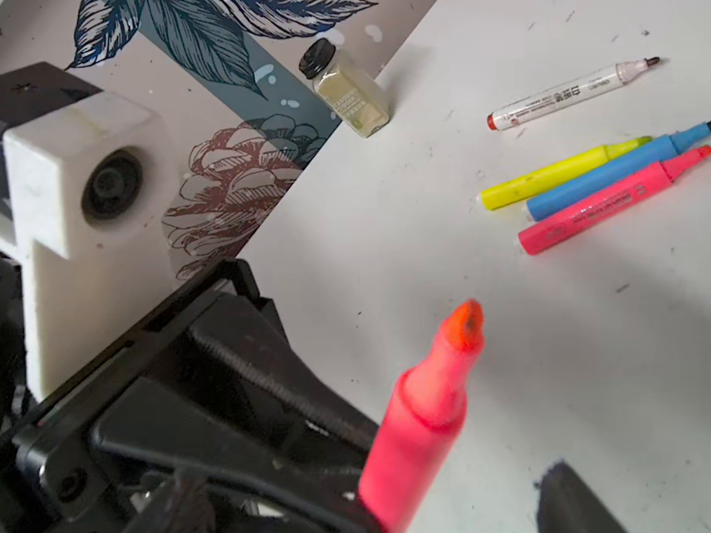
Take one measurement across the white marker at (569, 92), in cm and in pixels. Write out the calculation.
Actual size ~ 13.4 cm
Edge pixels: (488, 124), (660, 58)
Apparent size = sqrt((660 - 488)**2 + (124 - 58)**2) = 184 px
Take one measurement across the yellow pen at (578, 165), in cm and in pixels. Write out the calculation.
Actual size ~ 11.7 cm
Edge pixels: (482, 203), (651, 138)
Apparent size = sqrt((651 - 482)**2 + (203 - 138)**2) = 181 px
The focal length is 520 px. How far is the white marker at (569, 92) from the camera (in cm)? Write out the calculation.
Depth = focal length * actual size / apparent size = 520 * 13.4 / 184 = 37.9 cm
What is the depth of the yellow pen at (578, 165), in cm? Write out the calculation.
Depth = focal length * actual size / apparent size = 520 * 11.7 / 181 = 33.6 cm
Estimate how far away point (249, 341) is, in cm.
16.5
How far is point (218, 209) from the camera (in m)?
0.706
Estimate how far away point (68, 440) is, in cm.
13.7
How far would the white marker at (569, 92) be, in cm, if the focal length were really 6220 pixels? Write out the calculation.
Depth = focal length * actual size / apparent size = 6220 * 13.4 / 184 = 453.0 cm
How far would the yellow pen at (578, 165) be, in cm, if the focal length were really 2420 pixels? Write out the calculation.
Depth = focal length * actual size / apparent size = 2420 * 11.7 / 181 = 156.4 cm
